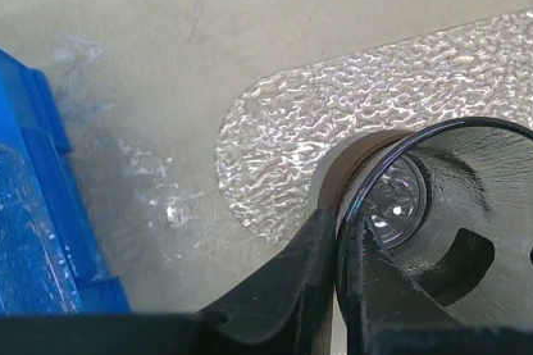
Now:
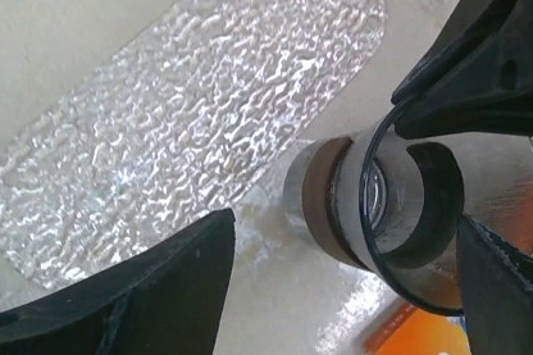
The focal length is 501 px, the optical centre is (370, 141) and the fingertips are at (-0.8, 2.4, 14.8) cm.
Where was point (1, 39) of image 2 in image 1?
out of view
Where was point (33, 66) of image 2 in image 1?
[311, 26]
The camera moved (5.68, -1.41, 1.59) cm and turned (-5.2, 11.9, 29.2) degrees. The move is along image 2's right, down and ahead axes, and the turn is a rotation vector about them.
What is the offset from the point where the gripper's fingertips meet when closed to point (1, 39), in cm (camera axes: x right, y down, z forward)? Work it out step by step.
Match in image 1: out of view, so can't triangulate
Depth ≈ 29.2 cm
Right of the camera ≈ -21.8 cm
Down from the camera ≈ -6.0 cm
Offset = (right, down, depth) - fingertips = (-21.8, -6.0, 29.2) - (-0.8, 2.4, 14.8) = (-21.0, -8.4, 14.4) cm
Between the fingers? no
